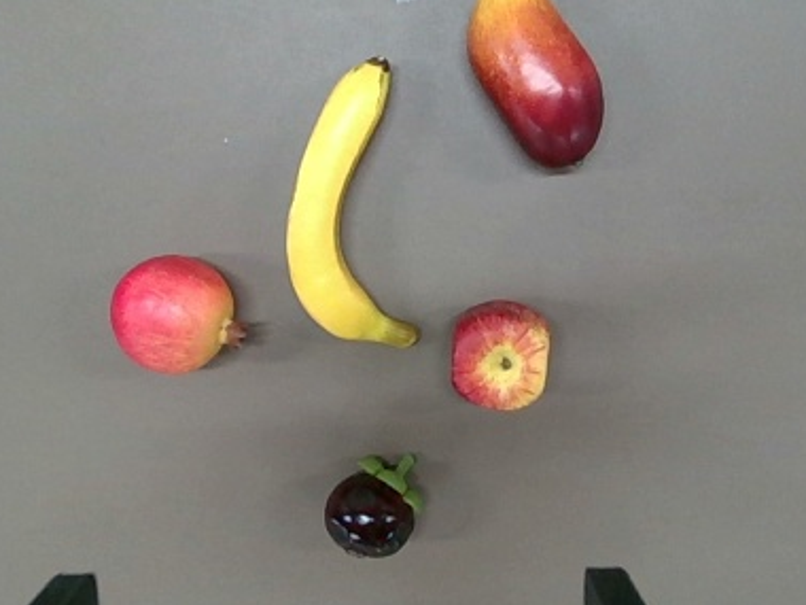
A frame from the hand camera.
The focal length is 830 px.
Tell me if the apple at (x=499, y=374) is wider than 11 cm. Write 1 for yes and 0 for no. 0
